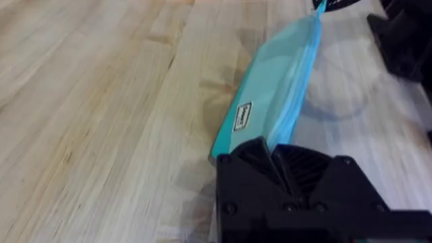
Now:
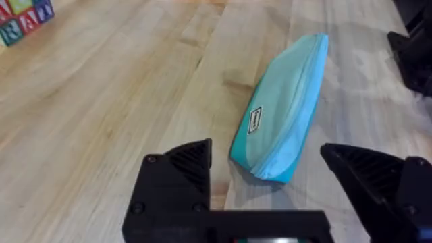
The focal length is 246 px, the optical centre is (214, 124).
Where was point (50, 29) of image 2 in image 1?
out of view
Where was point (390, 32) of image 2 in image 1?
[370, 14]
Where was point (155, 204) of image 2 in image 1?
on the gripper
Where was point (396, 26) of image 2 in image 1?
[375, 8]
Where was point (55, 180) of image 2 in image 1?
[2, 222]
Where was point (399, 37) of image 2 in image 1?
[379, 19]
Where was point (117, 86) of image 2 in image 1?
[76, 97]
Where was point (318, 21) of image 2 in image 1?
[297, 8]
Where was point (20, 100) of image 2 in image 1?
out of view
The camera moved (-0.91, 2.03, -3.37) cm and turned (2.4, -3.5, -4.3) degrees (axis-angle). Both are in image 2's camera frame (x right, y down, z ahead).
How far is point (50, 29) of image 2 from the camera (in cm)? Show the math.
Match in image 1: out of view, so can't triangulate
Estimated depth ≈ 35.0 cm
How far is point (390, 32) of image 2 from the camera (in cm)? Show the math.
Match in image 1: (370, 14)
Lens distortion: small
Corrected for the turn = (370, 14) rotated by (-2.4, 3.5, 4.3) degrees = (397, 35)
Shift in x = 397 - 390 = 7 px, too small to triangulate
Estimated depth ≈ 60.3 cm
